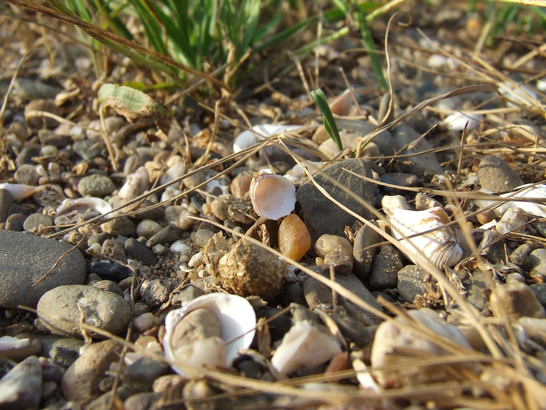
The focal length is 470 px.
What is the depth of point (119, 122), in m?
0.194
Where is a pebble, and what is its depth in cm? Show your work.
Pixel: (86, 303)
Edges: (38, 308), (130, 312)
Apparent size = √((130 - 38)² + (312 - 308)²) = 92 px
True size ≈ 2.4 cm
Depth = focal length × true size / apparent size = 470 × 2.4 / 92 = 12.3 cm
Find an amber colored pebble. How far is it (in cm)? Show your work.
Pixel: (293, 237)
Edges: (290, 213), (296, 260)
Apparent size = √((296 - 290)² + (260 - 213)²) = 47 px
True size ≈ 1.4 cm
Depth = focal length × true size / apparent size = 470 × 1.4 / 47 = 14.0 cm
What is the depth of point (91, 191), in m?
0.172
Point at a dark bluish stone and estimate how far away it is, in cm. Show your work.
Pixel: (109, 271)
Edges: (87, 267), (129, 274)
Apparent size = √((129 - 87)² + (274 - 267)²) = 43 px
True size ≈ 1.3 cm
Depth = focal length × true size / apparent size = 470 × 1.3 / 43 = 14.2 cm
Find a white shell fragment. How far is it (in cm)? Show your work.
Pixel: (412, 343)
Edges: (372, 367), (457, 328)
Apparent size = √((457 - 372)² + (367 - 328)²) = 94 px
True size ≈ 2.0 cm
Depth = focal length × true size / apparent size = 470 × 2.0 / 94 = 10.0 cm
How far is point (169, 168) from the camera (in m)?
0.177
